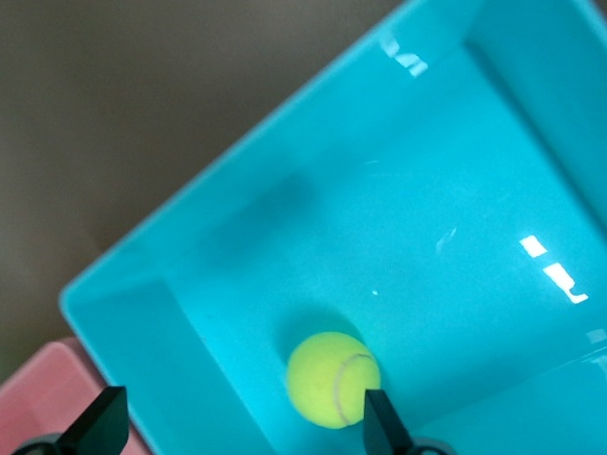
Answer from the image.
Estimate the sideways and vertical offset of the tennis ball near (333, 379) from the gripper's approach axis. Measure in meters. 0.049 meters right, 0.036 meters down
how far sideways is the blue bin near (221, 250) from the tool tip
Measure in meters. 0.032 meters left
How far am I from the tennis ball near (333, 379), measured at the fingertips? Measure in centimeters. 11.4 centimeters
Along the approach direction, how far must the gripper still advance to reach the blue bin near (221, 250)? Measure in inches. 6.7 inches
